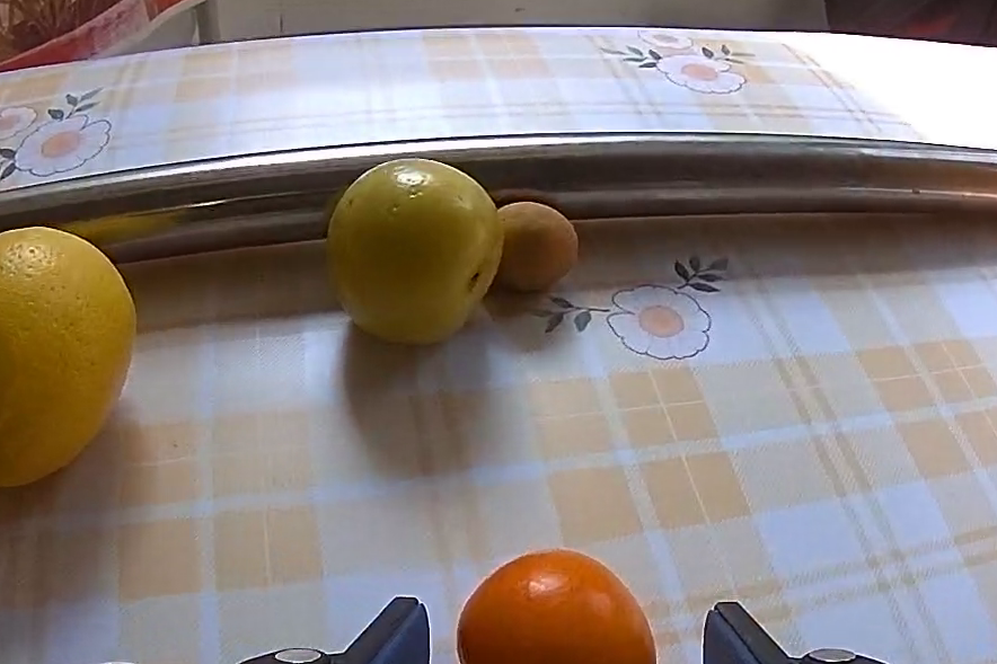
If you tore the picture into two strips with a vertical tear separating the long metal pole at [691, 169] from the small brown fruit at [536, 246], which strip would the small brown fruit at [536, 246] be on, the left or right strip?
left
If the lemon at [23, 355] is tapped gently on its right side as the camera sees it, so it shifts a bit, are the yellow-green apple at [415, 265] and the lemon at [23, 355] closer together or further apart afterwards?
further apart
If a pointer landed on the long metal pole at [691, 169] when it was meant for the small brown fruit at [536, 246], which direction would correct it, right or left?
left
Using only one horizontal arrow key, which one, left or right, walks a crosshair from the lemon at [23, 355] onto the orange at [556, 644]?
right
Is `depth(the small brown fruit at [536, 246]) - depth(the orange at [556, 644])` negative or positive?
positive
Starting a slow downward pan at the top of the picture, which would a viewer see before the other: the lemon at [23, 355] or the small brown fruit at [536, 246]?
the small brown fruit
